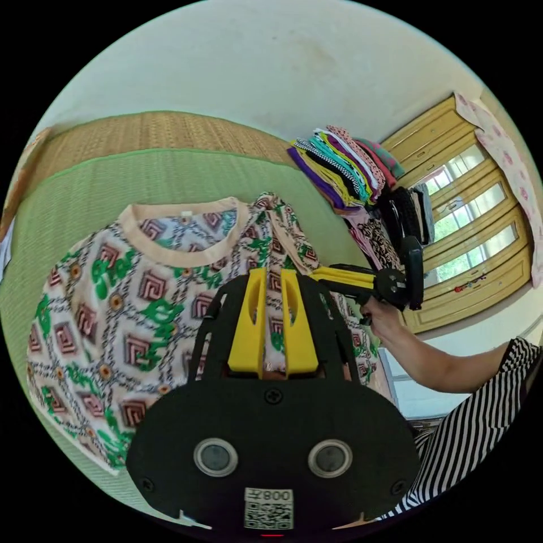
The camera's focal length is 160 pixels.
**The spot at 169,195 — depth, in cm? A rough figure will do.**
29 centimeters

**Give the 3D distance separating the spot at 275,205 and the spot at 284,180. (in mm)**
203 millimeters

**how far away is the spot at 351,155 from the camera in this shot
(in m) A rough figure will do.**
0.60 meters

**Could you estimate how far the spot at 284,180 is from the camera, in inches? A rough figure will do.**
23 inches

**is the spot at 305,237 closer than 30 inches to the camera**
yes

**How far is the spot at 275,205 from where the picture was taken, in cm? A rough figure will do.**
48 centimeters

